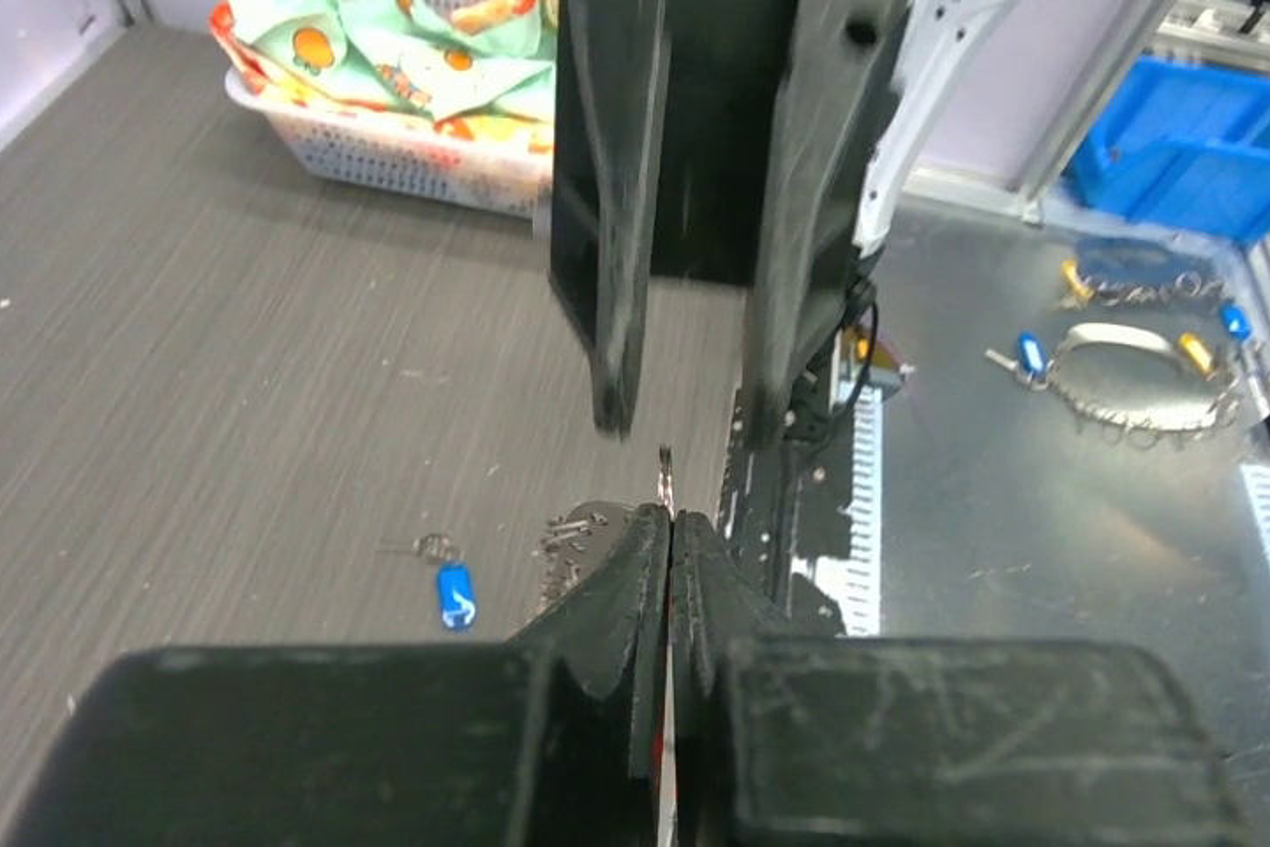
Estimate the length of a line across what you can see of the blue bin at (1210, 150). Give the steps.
Actual span ≈ 18.2 cm
Edge pixels: (1200, 232), (1233, 73)
Apparent span = √((1233 − 1200)² + (232 − 73)²) = 162 px
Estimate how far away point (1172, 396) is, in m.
0.719
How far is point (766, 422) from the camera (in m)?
0.126
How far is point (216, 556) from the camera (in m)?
0.521
